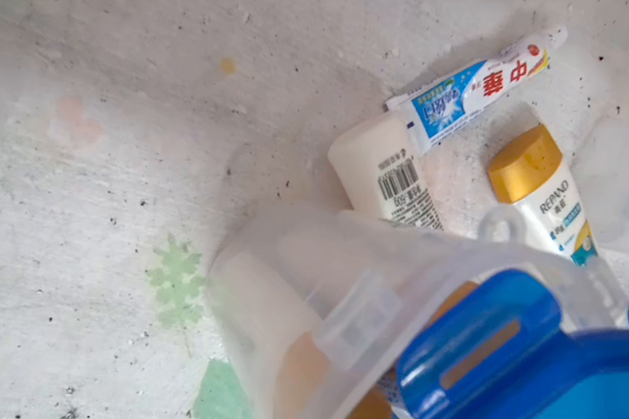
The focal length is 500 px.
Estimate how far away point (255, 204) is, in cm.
20.7
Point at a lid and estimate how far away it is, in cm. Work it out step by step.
Location: (529, 160)
Endpoints: (492, 188), (554, 142)
Span in the image = √((554 - 492)² + (188 - 142)²) = 77 px
Real span ≈ 3.8 cm
Distance = focal length · real span / span in the image = 500 · 3.8 / 77 = 24.7 cm
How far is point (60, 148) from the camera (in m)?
0.174
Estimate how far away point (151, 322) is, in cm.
19.5
